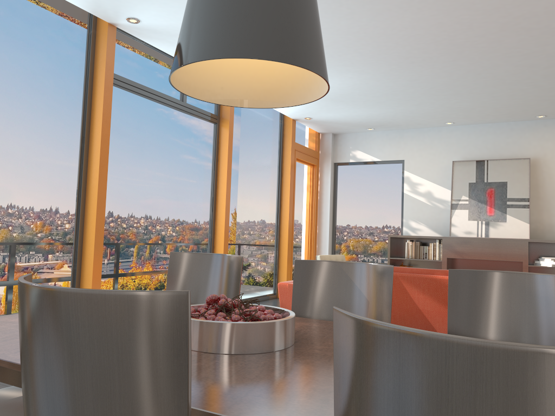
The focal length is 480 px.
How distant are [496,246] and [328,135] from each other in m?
3.77

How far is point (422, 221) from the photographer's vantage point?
28.6 ft

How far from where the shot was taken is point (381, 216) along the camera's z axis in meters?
9.14

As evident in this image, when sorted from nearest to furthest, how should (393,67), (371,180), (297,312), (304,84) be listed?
(304,84) < (297,312) < (393,67) < (371,180)

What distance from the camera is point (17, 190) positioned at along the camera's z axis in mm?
4181

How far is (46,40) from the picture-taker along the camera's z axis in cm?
443

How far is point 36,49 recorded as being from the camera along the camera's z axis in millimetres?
4335

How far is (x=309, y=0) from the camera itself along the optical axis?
1595 mm

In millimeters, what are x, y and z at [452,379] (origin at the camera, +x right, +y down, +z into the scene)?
(206, 208, 566)

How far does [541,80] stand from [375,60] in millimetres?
2231

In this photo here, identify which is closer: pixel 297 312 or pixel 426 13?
pixel 297 312

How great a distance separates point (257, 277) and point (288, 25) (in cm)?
655

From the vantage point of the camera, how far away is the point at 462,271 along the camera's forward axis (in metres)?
1.98

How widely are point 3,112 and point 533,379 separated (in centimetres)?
450

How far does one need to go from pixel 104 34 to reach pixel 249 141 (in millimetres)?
3112

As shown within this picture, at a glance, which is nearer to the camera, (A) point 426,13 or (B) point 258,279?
(A) point 426,13

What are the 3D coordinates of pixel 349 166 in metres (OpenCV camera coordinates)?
(1.42, -0.75, 9.52)

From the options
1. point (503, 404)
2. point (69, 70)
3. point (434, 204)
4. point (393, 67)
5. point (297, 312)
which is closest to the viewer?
point (503, 404)

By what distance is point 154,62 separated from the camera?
568cm

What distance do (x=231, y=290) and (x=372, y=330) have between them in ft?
6.30

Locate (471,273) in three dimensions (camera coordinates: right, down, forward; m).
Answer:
(0.80, 0.29, 1.99)

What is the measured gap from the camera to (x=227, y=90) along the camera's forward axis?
1965 millimetres

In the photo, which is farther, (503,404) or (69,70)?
(69,70)
